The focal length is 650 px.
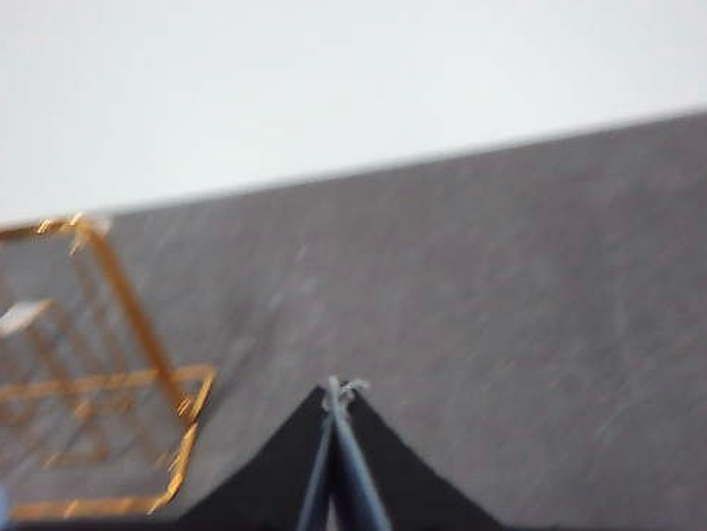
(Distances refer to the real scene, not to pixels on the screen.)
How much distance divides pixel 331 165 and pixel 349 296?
290 millimetres

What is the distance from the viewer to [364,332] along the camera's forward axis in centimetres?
50.6

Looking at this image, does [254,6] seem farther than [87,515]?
Yes

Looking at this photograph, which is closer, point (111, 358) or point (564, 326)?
point (564, 326)

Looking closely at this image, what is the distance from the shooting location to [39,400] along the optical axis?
1.668 ft

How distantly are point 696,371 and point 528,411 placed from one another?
106 mm

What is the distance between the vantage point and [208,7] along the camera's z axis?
710 mm

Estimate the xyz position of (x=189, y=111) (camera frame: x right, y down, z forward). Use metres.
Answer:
(-0.194, -0.182, 0.770)

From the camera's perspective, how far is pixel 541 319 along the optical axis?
0.48 meters

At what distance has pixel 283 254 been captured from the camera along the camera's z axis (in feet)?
2.10

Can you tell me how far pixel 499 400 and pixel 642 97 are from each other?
19.03 inches

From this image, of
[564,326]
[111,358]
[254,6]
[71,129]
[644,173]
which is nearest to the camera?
[564,326]

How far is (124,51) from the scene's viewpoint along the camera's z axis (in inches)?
28.93

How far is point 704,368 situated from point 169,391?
337 mm

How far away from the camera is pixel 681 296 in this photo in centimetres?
47.1

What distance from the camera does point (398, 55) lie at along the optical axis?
73.1 cm

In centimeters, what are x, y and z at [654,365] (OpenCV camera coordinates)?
(19.1, 6.4, 41.8)

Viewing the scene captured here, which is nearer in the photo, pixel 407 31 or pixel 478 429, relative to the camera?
pixel 478 429

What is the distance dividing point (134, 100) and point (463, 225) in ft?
1.38

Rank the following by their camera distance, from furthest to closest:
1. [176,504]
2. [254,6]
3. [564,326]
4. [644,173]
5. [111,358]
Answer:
[254,6], [644,173], [111,358], [564,326], [176,504]

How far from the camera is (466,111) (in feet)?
2.50

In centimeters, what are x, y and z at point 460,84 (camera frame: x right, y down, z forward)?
(12.2, -20.6, 74.5)

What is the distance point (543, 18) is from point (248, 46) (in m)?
0.32
